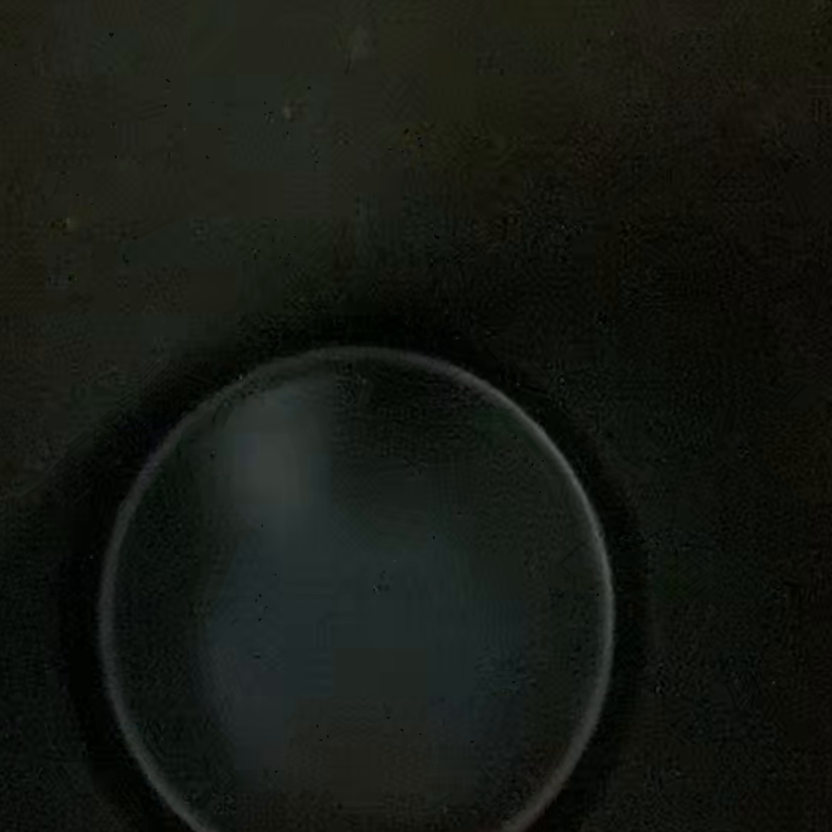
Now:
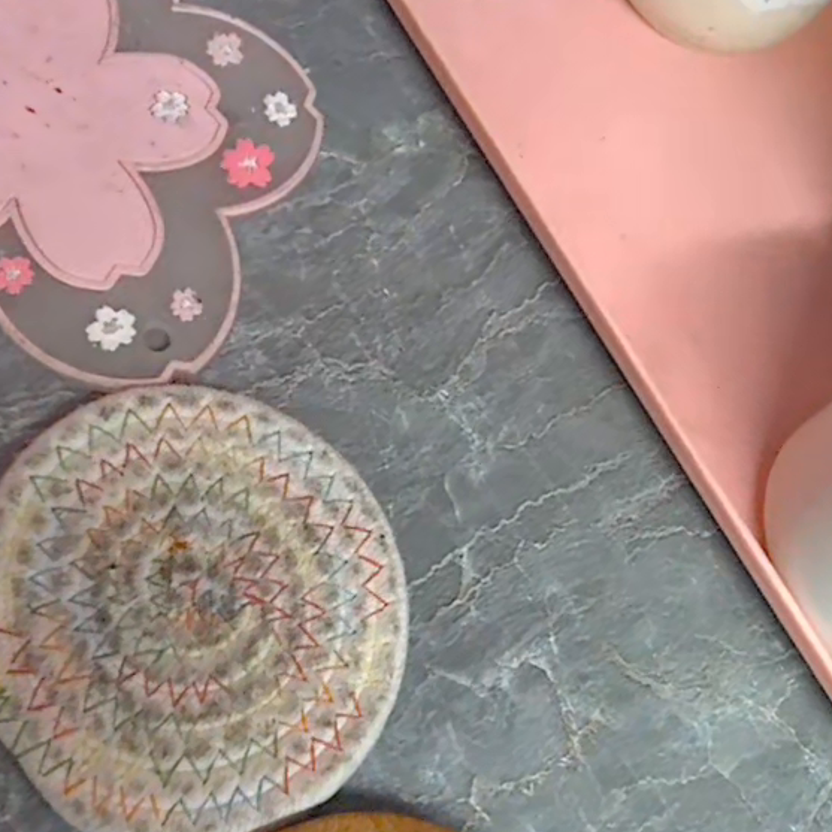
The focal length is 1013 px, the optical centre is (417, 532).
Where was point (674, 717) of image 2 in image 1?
out of view
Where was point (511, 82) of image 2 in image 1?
out of view
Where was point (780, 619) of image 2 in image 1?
out of view
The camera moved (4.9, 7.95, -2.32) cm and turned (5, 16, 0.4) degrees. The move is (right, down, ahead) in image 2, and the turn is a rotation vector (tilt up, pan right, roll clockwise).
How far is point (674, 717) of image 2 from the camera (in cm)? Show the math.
In image 1: out of view, so can't triangulate
Estimated depth ≈ 27.5 cm
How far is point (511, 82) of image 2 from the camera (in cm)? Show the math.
In image 1: out of view, so can't triangulate
Estimated depth ≈ 32.1 cm
